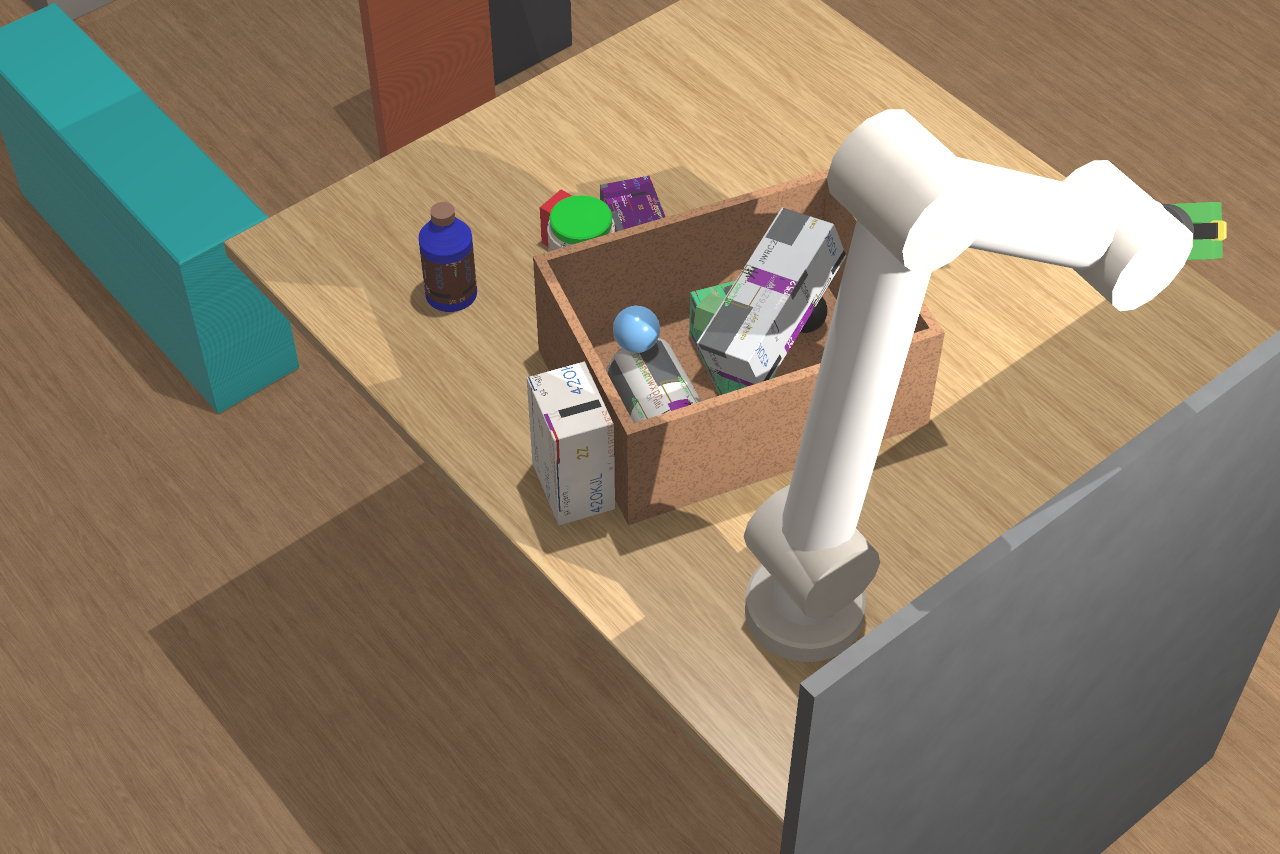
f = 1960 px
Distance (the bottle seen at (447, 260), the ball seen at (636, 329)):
29 centimetres
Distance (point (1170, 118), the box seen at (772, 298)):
213 centimetres
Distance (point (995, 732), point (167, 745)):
148 centimetres
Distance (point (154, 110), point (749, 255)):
149 centimetres
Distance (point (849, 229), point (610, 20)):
202 centimetres
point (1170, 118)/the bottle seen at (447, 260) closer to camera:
the bottle seen at (447, 260)
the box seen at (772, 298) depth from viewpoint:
229 centimetres
